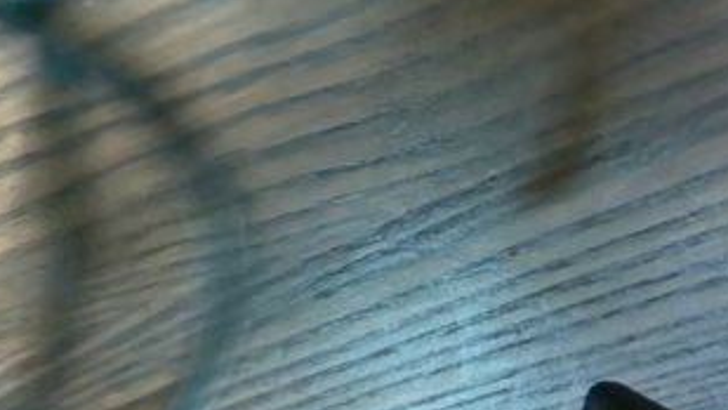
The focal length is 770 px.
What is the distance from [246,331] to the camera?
0.468 ft

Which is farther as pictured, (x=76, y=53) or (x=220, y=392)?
(x=220, y=392)

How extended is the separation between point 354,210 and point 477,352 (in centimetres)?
3.4

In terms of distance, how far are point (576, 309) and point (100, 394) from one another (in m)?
0.092

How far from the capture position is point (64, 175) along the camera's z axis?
5.11 inches

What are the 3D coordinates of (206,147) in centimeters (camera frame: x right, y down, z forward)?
(-2.6, -1.0, 12.5)

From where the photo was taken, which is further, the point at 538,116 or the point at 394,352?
the point at 394,352

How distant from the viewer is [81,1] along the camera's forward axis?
11.5 cm

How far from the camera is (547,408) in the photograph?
14.5 cm

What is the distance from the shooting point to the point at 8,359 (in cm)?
15.1

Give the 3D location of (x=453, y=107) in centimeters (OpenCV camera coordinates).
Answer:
(1.3, -1.5, 12.0)

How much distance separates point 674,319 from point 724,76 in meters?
0.040

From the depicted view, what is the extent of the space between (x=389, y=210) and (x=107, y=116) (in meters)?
0.050

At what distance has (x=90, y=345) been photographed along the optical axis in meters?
0.147

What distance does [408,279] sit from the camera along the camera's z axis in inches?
5.30

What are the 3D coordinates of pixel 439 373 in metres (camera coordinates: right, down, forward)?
(0.012, 0.029, 0.143)

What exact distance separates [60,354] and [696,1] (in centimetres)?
12.6

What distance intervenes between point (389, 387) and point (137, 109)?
0.068 m

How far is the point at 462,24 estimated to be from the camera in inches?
4.49

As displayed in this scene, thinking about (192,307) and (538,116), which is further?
(192,307)

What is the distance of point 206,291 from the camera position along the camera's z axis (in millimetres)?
139
